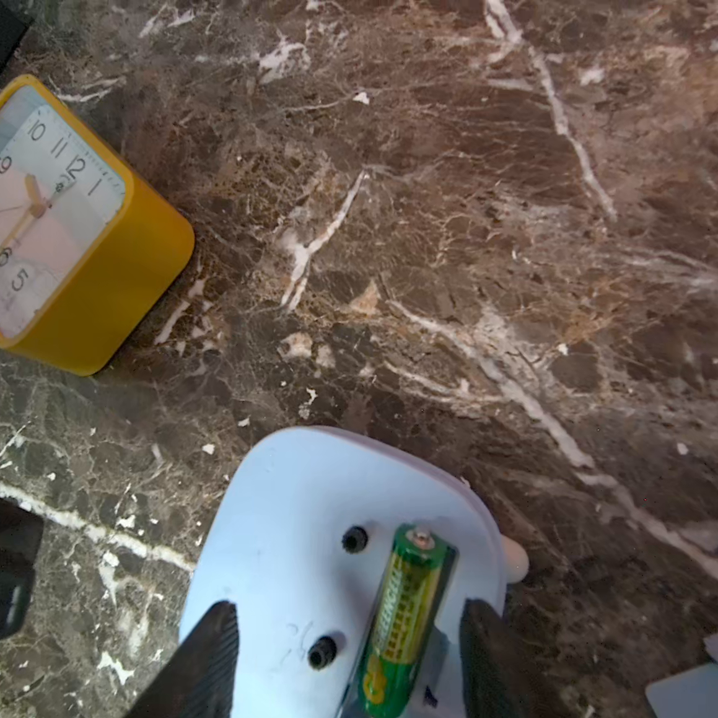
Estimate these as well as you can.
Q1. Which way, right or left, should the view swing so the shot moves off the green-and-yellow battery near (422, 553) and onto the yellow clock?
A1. left

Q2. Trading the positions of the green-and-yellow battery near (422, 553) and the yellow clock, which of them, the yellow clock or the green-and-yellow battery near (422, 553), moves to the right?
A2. the yellow clock

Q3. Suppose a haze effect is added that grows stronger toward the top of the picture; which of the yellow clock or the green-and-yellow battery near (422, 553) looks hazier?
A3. the yellow clock

